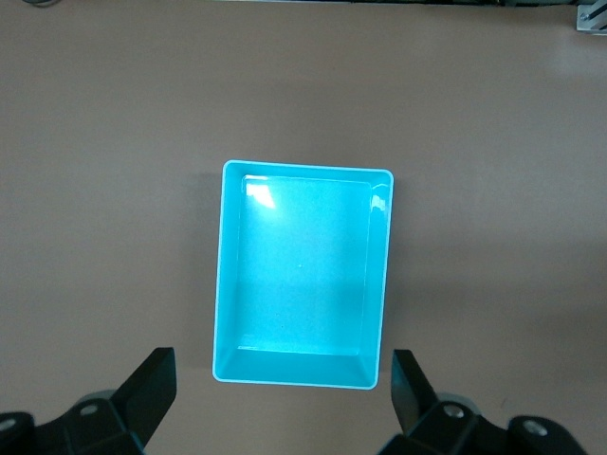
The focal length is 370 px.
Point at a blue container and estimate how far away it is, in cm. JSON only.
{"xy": [304, 229], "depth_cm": 62.7}
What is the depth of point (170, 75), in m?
0.608
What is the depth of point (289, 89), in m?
0.614
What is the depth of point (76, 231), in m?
0.618
